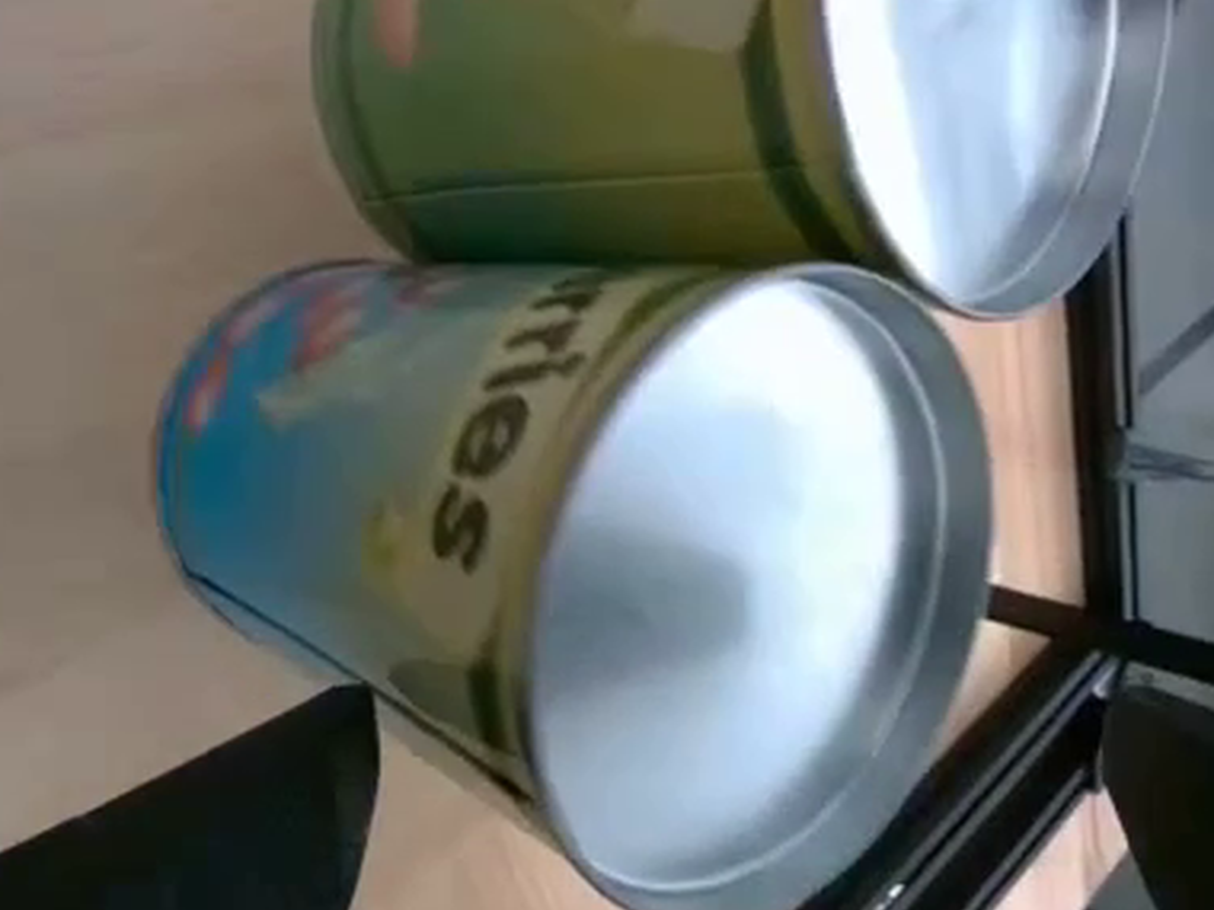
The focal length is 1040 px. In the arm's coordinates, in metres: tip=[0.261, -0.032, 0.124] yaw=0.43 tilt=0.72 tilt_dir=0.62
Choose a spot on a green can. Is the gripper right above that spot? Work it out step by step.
Green can: pixel (599, 113)
Where the gripper would land: (722, 707)
Gap right in the image ≈ 0.004 m
Gap up in the image ≈ 0.064 m
Image right, in the arm's axes = (cos(yaw), sin(yaw)) = (cos(0.43), sin(0.43)) = (0.909, 0.417)
Image up, in the arm's axes = (-sin(yaw), cos(yaw)) = (-0.417, 0.909)
Move = gap right × image right + gap up × image up = 0.004 × (0.909, 0.417) + 0.064 × (-0.417, 0.909) = (-0.023, 0.060) m
Goal = tip + move = (0.261, -0.032) + (-0.023, 0.060) = (0.238, 0.028) m
Length of the move = √((-0.023)² + 0.060²) = 0.064 m
Lined up (within 0.02 m)? 0.064 ≥ 0.02, so no
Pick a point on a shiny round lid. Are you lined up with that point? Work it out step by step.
Shiny round lid: pixel (765, 566)
Where the gripper would land: (722, 707)
Gap right in the image ≈ 0.005 m
Gap up in the image ≈ 0.015 m
Image right, in the arm's axes = (cos(yaw), sin(yaw)) = (cos(0.43), sin(0.43)) = (0.909, 0.417)
Image up, in the arm's axes = (-sin(yaw), cos(yaw)) = (-0.417, 0.909)
Move = gap right × image right + gap up × image up = 0.005 × (0.909, 0.417) + 0.015 × (-0.417, 0.909) = (-0.002, 0.016) m
Goal = tip + move = (0.261, -0.032) + (-0.002, 0.016) = (0.259, -0.016) m
Length of the move = √((-0.002)² + 0.016²) = 0.016 m
Lined up (within 0.02 m)? 0.016 < 0.02, so yes
